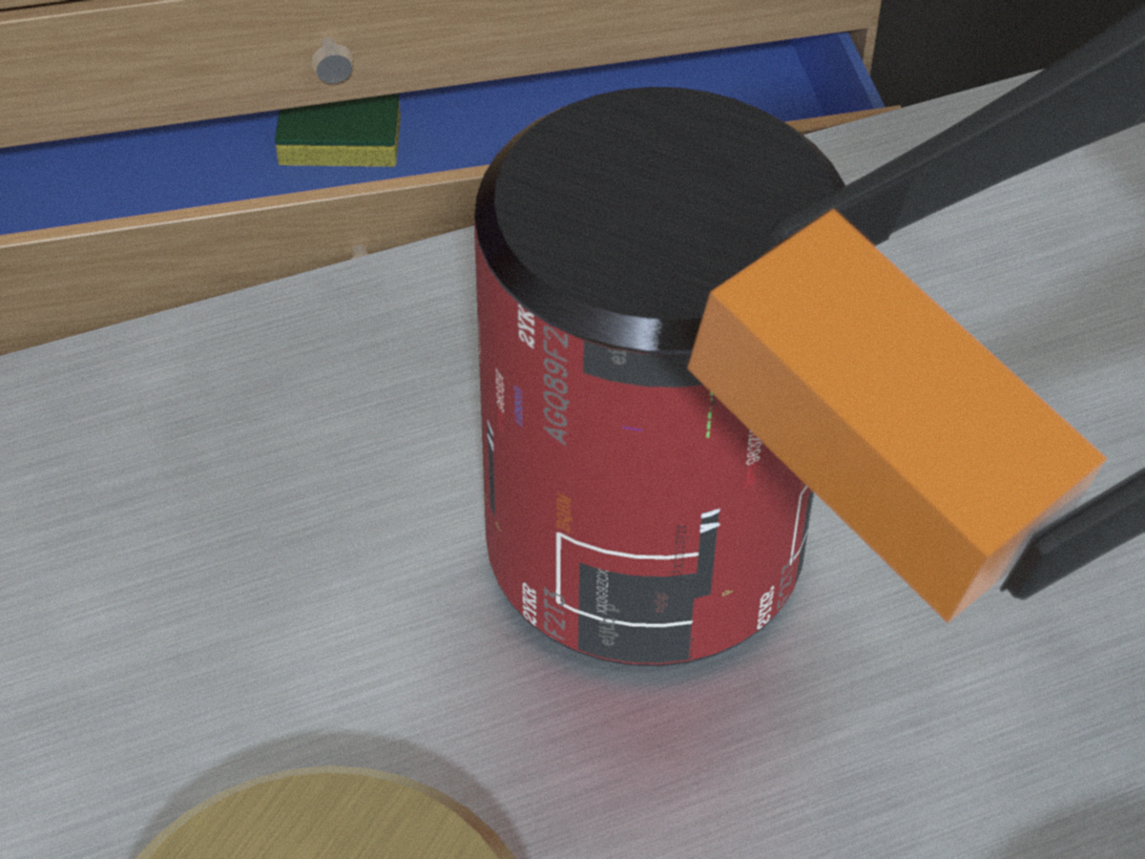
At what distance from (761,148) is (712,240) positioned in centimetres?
2.8

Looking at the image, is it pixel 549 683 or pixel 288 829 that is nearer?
pixel 288 829

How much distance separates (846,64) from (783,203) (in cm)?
115.4

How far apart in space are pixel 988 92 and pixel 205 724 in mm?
292

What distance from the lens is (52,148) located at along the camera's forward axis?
61.32 inches

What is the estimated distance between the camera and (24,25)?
1322 mm

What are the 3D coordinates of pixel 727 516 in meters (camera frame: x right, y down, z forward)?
(0.032, 0.018, 0.418)

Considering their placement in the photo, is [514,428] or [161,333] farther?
[161,333]

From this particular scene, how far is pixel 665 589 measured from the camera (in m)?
0.432

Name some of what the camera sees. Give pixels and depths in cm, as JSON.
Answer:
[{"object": "can", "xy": [606, 387], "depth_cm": 38.6}]

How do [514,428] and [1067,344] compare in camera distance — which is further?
[1067,344]

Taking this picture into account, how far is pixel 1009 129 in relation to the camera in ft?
1.049

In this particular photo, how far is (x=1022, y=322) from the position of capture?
1.736 ft

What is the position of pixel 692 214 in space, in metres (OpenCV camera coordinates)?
(0.023, -0.041, 0.394)

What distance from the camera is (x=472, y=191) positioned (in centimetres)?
140.0

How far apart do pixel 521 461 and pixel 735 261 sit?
0.065 m

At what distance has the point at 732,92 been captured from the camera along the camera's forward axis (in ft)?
5.274

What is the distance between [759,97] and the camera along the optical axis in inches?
63.12
